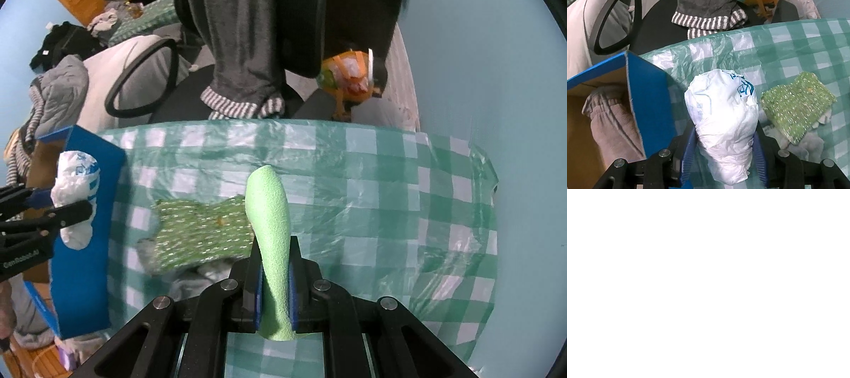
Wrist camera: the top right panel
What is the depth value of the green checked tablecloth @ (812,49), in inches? 9.7 inches
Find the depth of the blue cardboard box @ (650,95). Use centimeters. 17.4 centimeters
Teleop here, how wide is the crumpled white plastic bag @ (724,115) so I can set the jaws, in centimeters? 4.3 centimeters
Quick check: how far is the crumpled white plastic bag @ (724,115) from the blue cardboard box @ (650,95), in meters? 0.120 meters
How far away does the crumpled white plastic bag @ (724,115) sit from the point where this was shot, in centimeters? 9.3 centimeters
